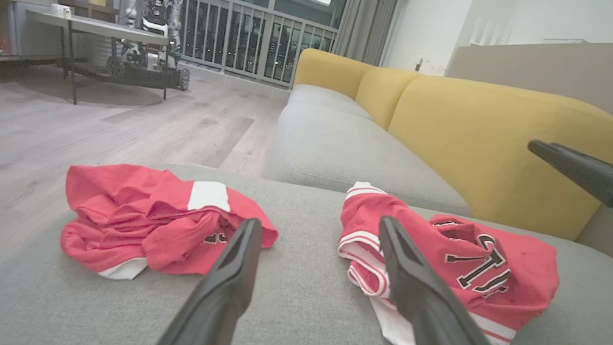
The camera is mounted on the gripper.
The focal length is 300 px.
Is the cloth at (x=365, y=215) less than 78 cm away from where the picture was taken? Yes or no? Yes
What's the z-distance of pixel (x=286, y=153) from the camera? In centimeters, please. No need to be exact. Pixel (x=286, y=153) sits 84 cm from the camera.
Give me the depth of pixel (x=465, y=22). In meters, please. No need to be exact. Along the camera's viewing axis, pixel (x=465, y=22) is 1.86 m out.
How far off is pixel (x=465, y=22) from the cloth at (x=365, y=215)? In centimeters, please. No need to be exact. The direct distance between the cloth at (x=365, y=215) and pixel (x=465, y=22) works out to 202 cm.
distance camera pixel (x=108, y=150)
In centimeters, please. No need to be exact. Measured from the camera, pixel (x=108, y=150) is 136 cm away.
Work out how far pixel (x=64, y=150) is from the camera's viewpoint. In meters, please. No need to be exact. In camera coordinates, pixel (x=64, y=150) has a depth of 1.27 m.
